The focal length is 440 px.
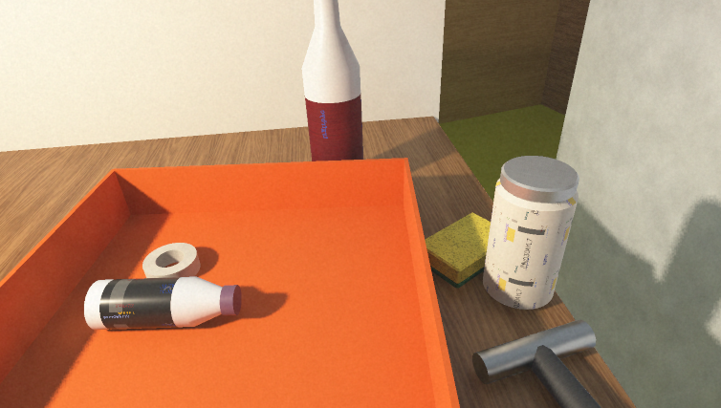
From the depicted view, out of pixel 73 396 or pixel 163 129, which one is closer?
pixel 73 396

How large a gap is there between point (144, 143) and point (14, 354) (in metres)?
0.509

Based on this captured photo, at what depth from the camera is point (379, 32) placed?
813mm

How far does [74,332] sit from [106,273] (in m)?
0.091

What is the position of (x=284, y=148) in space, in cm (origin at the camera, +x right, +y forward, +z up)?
(-13.9, 81.0, 10.2)

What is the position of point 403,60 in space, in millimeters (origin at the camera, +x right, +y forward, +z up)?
(81, 845, 274)

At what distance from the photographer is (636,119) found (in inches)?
29.73

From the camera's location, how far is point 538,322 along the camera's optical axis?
445 millimetres

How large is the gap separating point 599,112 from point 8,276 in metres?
0.935

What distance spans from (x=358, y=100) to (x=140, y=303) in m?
0.351

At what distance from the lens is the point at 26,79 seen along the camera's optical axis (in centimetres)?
78.6

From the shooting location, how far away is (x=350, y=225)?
0.594 m

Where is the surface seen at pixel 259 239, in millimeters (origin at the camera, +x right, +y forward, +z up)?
(-130, 575, -45)

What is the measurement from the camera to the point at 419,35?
2.702 ft

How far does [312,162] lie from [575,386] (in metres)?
0.391

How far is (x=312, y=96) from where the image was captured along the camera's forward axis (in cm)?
57.4

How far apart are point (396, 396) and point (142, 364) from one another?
23.7 centimetres

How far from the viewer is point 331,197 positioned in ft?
2.042

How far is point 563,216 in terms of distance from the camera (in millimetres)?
394
